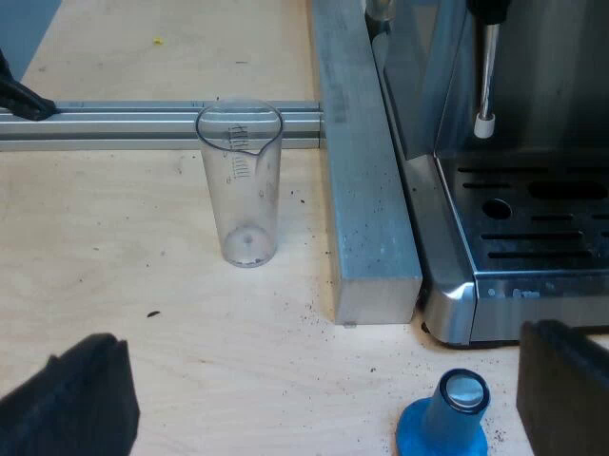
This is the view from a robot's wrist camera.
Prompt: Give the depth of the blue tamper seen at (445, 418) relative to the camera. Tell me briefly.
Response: 28.5cm.

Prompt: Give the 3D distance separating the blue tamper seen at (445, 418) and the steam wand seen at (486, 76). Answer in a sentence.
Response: It's about 21.6cm.

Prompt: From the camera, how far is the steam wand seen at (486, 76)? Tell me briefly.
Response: About 37.1cm.

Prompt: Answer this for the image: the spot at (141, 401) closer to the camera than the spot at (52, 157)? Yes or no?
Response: yes

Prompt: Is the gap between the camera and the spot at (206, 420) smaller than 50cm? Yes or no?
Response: yes

